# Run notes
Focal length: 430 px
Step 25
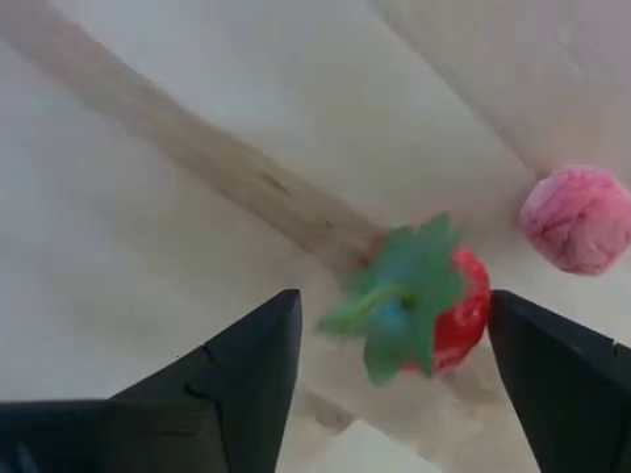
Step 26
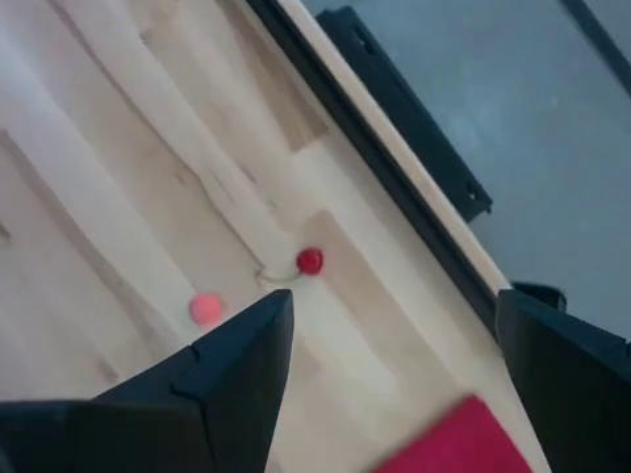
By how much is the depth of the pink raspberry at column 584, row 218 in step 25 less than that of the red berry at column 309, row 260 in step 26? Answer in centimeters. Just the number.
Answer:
27.0
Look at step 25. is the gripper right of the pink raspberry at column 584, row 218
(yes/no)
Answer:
no
